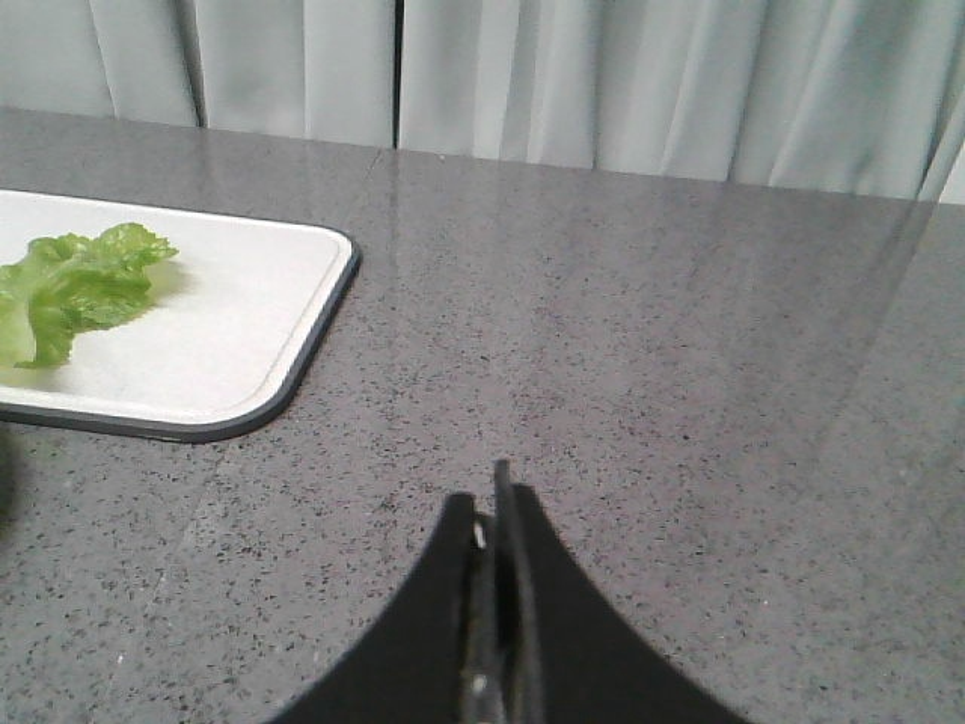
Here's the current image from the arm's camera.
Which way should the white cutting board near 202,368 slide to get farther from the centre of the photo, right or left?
left
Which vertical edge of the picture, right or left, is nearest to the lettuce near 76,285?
left
